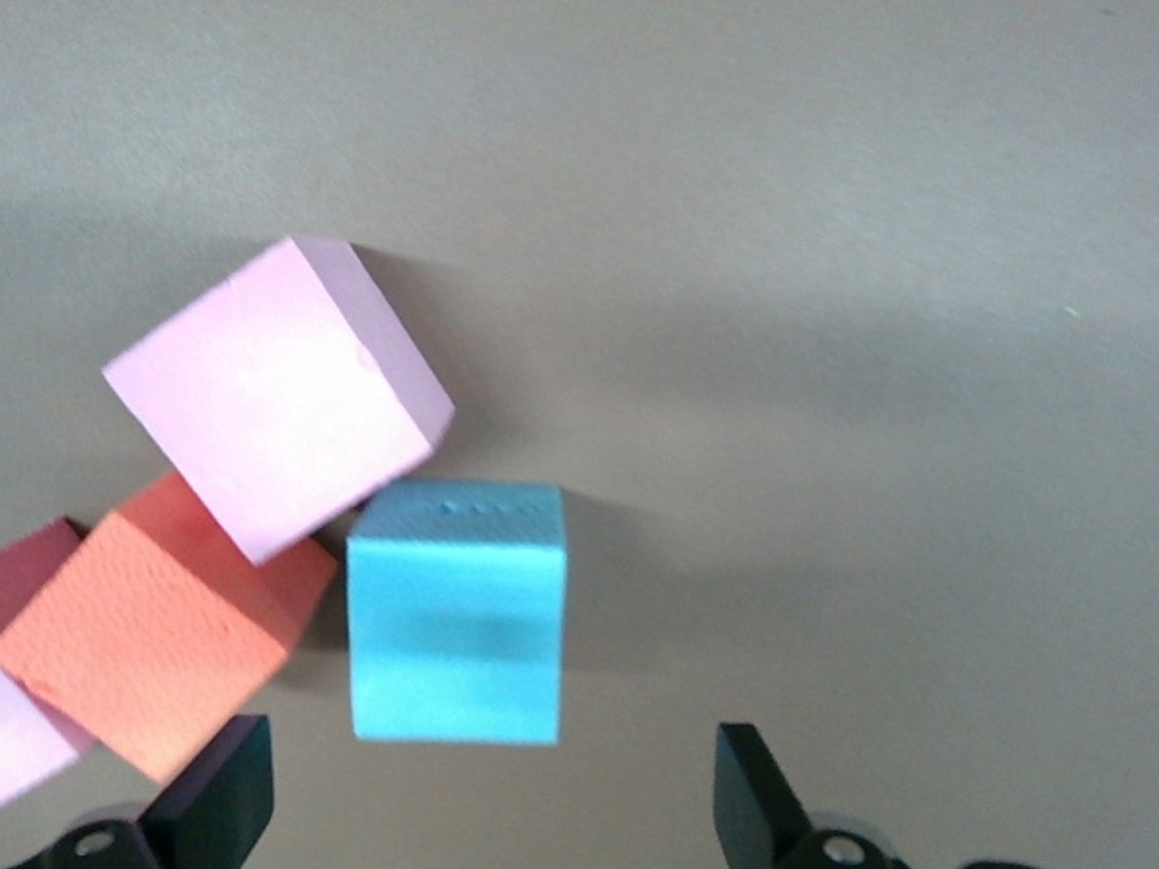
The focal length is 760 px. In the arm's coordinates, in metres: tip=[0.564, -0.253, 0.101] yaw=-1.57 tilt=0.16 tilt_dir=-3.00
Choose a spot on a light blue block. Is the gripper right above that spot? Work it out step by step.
Light blue block: at (456, 614)
Going straight down, the gripper lands at: (500, 655)
Offset right in the picture ~ -0.012 m
Offset up in the picture ~ 0.012 m
Picture right, in the arm's axes = (cos(yaw), sin(yaw)) = (cos(-1.57), sin(-1.57)) = (0.001, -1.000)
Picture up, in the arm's axes = (-sin(yaw), cos(yaw)) = (1.000, 0.001)
Move = offset right * picture right + offset up * picture up = -0.012 * (0.001, -1.000) + 0.012 * (1.000, 0.001) = (0.012, 0.012) m
Goal = tip + move = (0.564, -0.253) + (0.012, 0.012) = (0.576, -0.241) m
Length of the move = sqrt(0.012**2 + 0.012**2) = 0.017 m
Lined up (within 0.02 m)? 0.017 < 0.02, so yes
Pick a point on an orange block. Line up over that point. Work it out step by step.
Orange block: at (154, 620)
Going straight down, the gripper lands at: (500, 655)
Offset right in the picture ~ -0.094 m
Offset up in the picture ~ 0.013 m
Picture right, in the arm's axes = (cos(yaw), sin(yaw)) = (cos(-1.57), sin(-1.57)) = (0.001, -1.000)
Picture up, in the arm's axes = (-sin(yaw), cos(yaw)) = (1.000, 0.001)
Move = offset right * picture right + offset up * picture up = -0.094 * (0.001, -1.000) + 0.013 * (1.000, 0.001) = (0.013, 0.094) m
Goal = tip + move = (0.564, -0.253) + (0.013, 0.094) = (0.577, -0.159) m
Length of the move = sqrt(0.013**2 + 0.094**2) = 0.095 m
Lined up already (within 0.02 m)? 0.095 >= 0.02, so no
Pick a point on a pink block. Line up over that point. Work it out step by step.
Pink block: at (277, 394)
Going straight down, the gripper lands at: (500, 655)
Offset right in the picture ~ -0.054 m
Offset up in the picture ~ 0.074 m
Picture right, in the arm's axes = (cos(yaw), sin(yaw)) = (cos(-1.57), sin(-1.57)) = (0.001, -1.000)
Picture up, in the arm's axes = (-sin(yaw), cos(yaw)) = (1.000, 0.001)
Move = offset right * picture right + offset up * picture up = -0.054 * (0.001, -1.000) + 0.074 * (1.000, 0.001) = (0.074, 0.054) m
Goal = tip + move = (0.564, -0.253) + (0.074, 0.054) = (0.638, -0.199) m
Length of the move = sqrt(0.074**2 + 0.054**2) = 0.092 m
Lined up already (within 0.02 m)? 0.092 >= 0.02, so no
